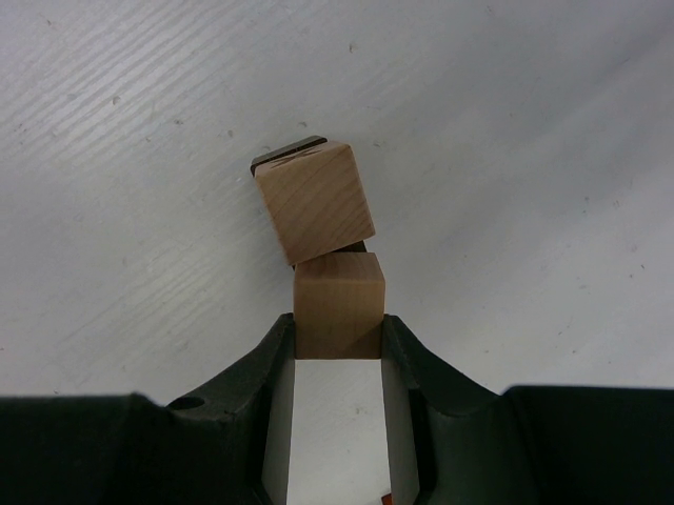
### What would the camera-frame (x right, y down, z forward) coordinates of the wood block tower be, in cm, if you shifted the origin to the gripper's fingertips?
(-0.8, -3.4, -2.6)

